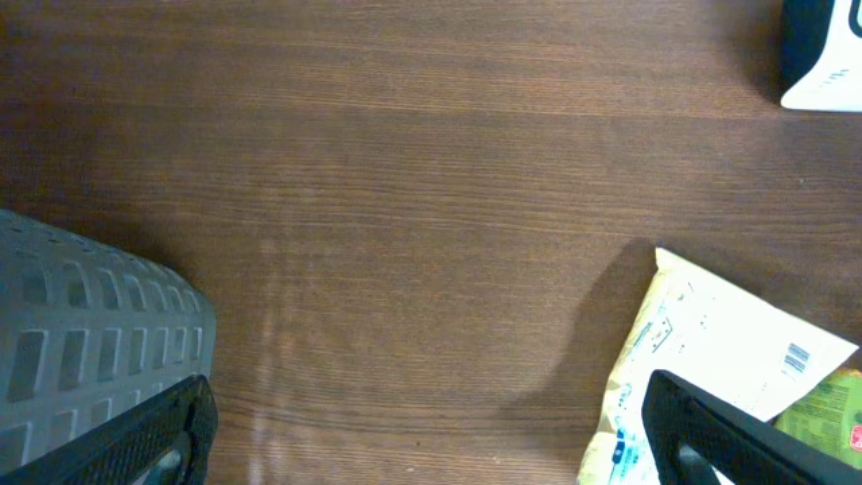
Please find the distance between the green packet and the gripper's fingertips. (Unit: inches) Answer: Around 13.1 in, I'd say.
